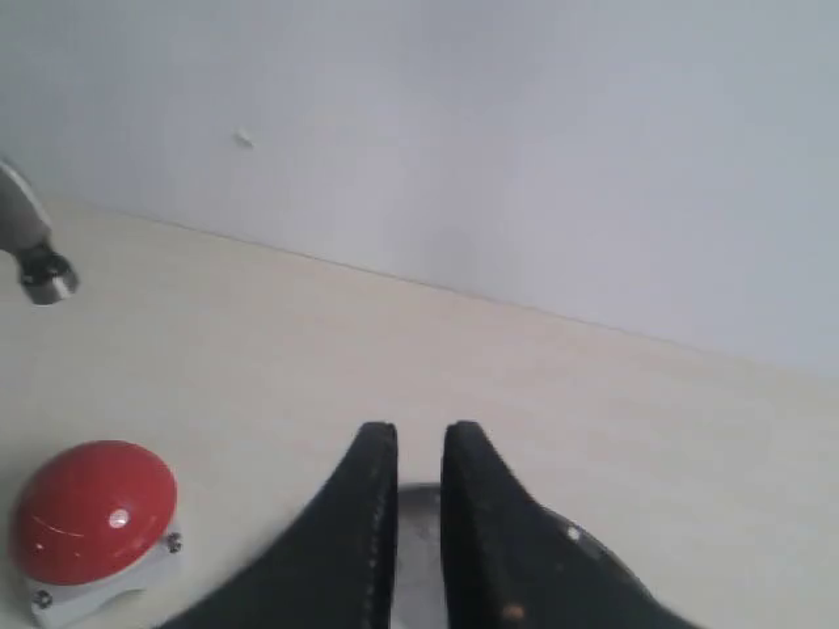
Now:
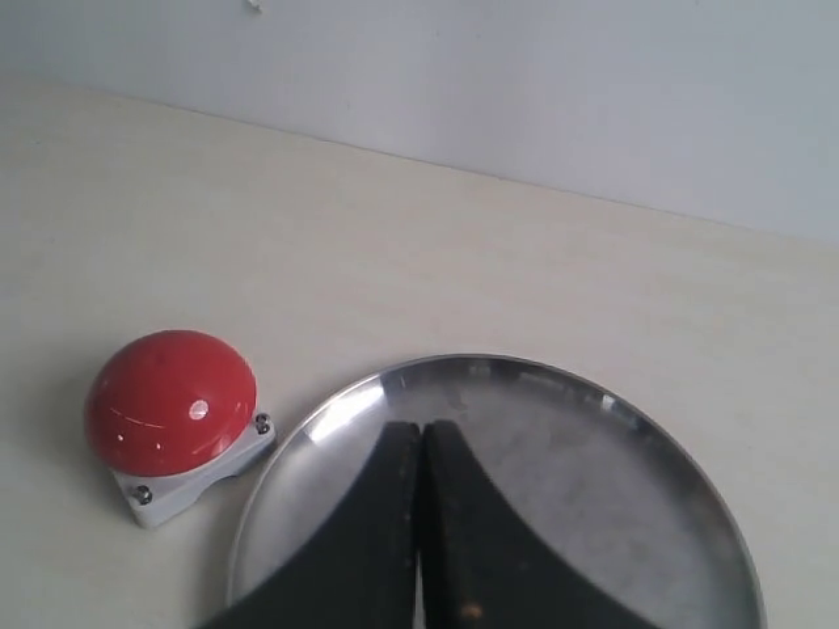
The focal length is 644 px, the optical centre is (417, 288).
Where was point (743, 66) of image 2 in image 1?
[690, 209]
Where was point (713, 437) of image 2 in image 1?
[675, 571]
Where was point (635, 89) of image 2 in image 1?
[593, 224]
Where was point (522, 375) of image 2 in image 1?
hidden
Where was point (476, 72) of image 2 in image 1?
[448, 202]
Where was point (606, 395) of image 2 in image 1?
[571, 527]
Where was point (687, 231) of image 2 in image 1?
[648, 351]
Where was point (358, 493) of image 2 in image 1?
on the gripper
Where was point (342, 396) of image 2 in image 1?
hidden
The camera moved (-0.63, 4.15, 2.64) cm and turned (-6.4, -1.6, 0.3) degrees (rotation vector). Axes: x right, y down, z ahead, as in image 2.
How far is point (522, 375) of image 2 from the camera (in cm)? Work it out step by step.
In image 1: hidden, so can't triangulate
Estimated depth ~ 43.8 cm
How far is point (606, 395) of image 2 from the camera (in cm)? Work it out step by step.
In image 1: (571, 527)
Lens distortion: small
Without the rotation = (571, 527) rotated by (6.4, 1.6, -0.3) degrees = (586, 449)
Parallax in y = 449 - 395 = 54 px
Pixels from centre = 449 - 288 = 161 px
Depth = (focal length * move down - pixels from centre * move ahead) / parallax = (644 * 4.15 - 161 * 2.64) / 54 = (2672.6 - 425.04) / 54 = 2247.56 / 54 = 41.6 cm
